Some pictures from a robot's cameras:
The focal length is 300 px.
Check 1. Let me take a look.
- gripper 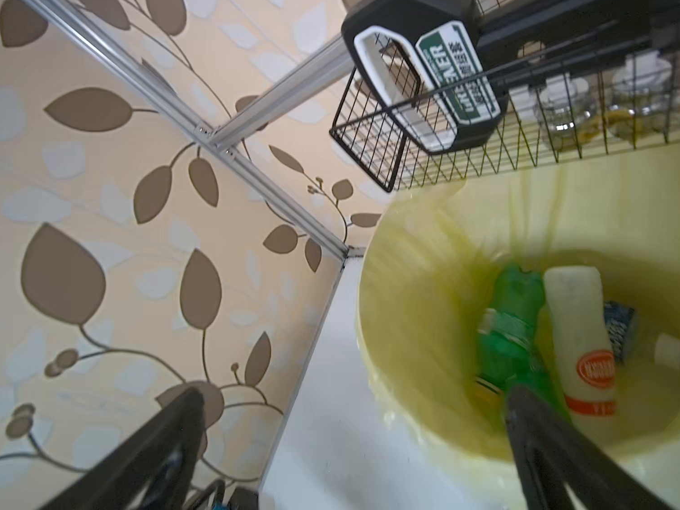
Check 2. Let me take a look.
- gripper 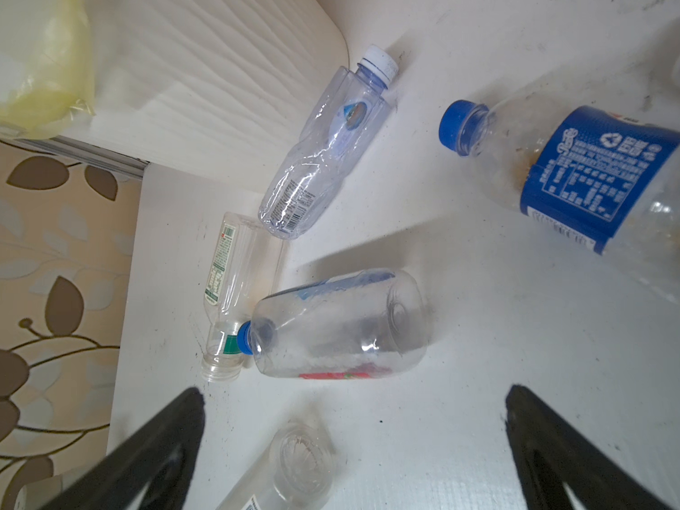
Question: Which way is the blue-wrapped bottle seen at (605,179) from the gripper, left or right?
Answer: Right

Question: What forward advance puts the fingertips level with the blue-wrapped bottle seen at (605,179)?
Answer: Around 61 mm

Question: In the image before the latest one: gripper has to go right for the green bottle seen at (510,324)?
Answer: Yes

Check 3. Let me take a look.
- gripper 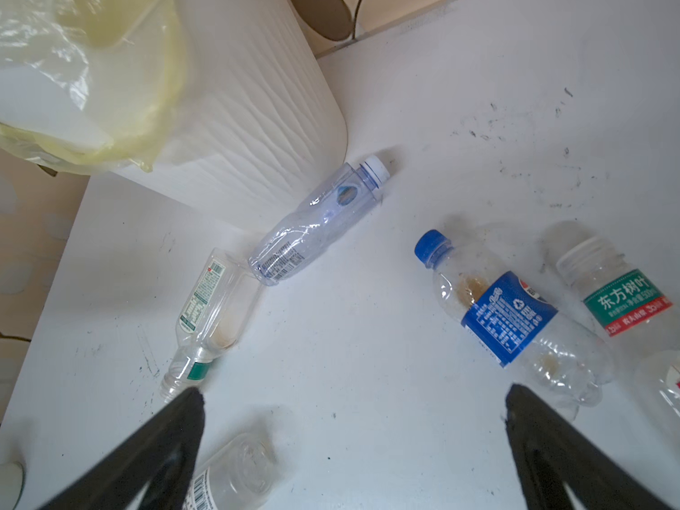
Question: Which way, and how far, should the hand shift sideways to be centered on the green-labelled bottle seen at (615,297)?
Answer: Right: 176 mm

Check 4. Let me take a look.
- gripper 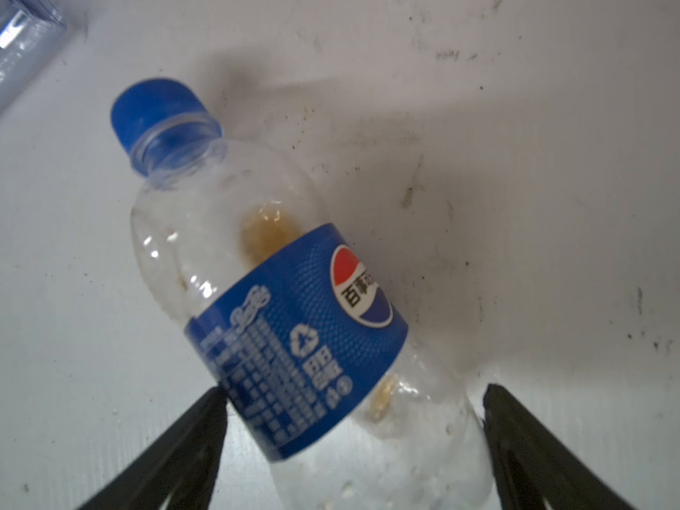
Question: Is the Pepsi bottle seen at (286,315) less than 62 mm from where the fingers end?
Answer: Yes

